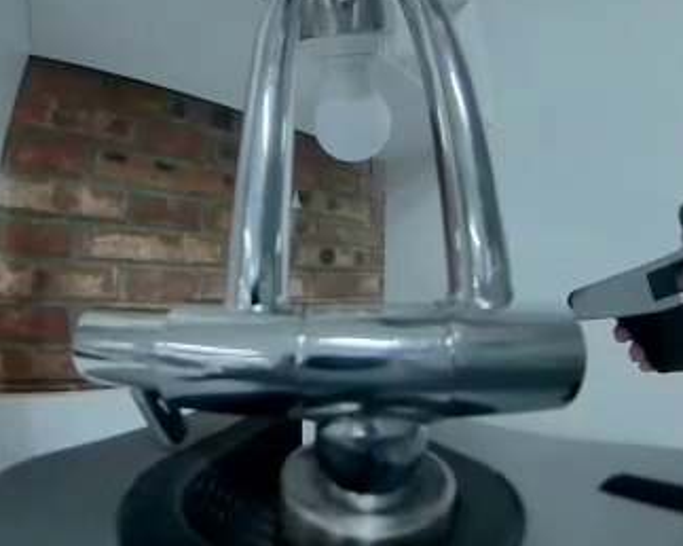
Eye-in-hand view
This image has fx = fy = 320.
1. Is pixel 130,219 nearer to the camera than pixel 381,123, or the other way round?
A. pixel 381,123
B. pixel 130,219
A
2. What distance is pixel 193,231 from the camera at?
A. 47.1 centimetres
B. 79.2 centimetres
A
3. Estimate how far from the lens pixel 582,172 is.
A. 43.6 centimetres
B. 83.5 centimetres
A
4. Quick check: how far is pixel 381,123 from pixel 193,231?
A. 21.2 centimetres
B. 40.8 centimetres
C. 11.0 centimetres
B
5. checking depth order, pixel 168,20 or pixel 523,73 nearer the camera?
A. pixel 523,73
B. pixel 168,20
B
